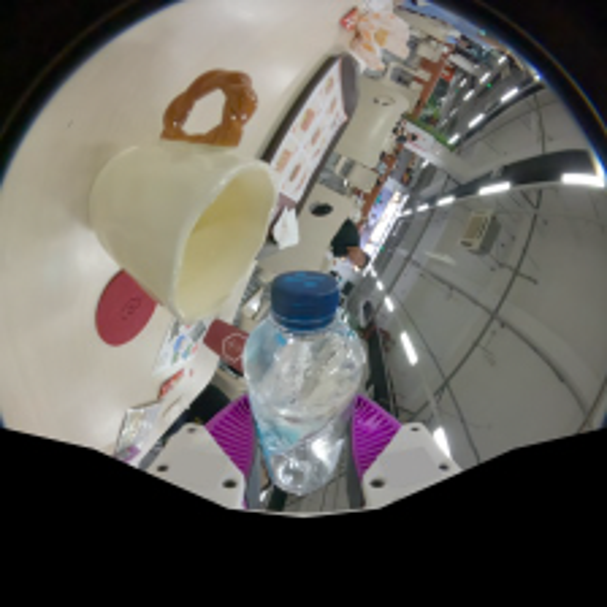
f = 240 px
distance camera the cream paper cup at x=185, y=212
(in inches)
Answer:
3
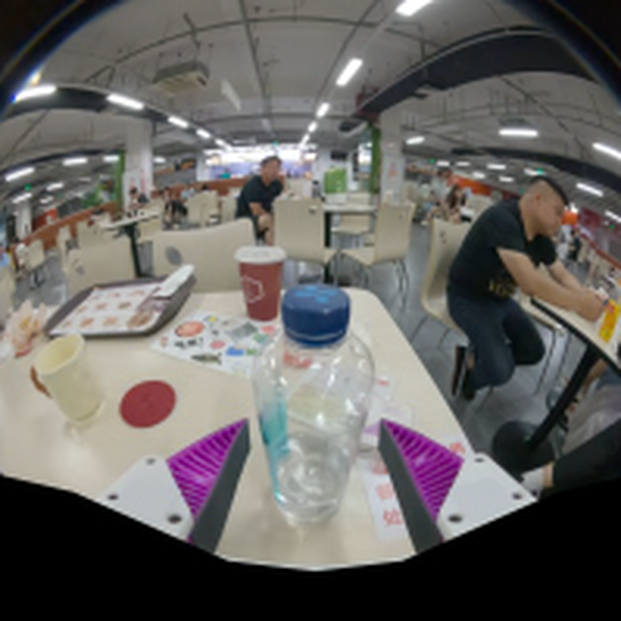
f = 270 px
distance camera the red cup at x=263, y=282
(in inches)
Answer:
19
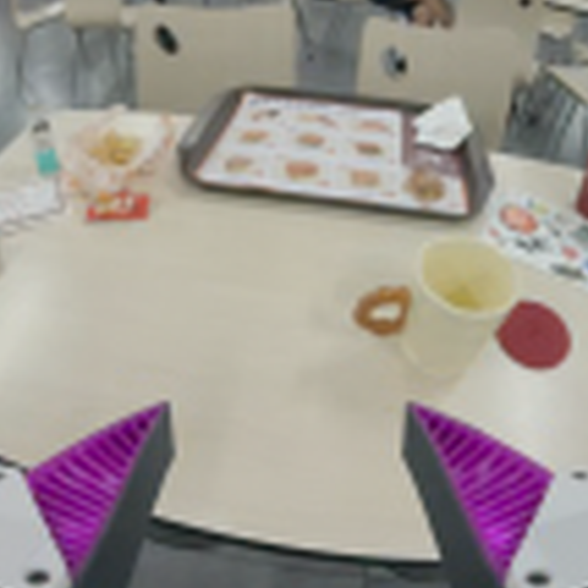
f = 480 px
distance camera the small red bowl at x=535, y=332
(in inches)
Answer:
19
